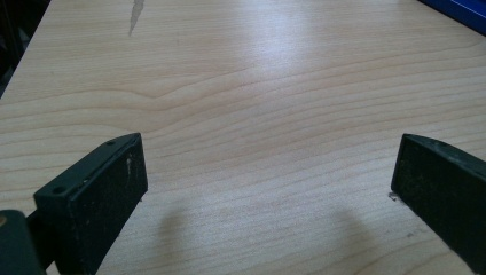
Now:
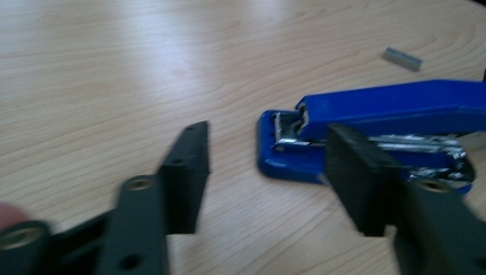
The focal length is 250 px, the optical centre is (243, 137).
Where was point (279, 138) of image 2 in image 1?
out of view
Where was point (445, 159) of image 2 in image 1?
out of view
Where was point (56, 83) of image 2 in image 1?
[305, 21]
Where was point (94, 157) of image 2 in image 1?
[367, 93]
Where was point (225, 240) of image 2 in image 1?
out of view
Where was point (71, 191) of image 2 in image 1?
[357, 120]
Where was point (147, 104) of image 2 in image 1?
[400, 52]
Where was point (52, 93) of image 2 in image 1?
[305, 30]
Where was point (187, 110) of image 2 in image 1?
[446, 63]
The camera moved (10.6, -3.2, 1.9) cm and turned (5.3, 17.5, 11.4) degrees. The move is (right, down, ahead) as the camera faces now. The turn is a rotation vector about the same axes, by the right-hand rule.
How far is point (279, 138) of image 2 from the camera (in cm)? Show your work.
Match in image 1: out of view, so can't triangulate
Depth ≈ 14.3 cm
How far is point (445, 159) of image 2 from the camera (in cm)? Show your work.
Match in image 1: out of view, so can't triangulate
Depth ≈ 15.1 cm
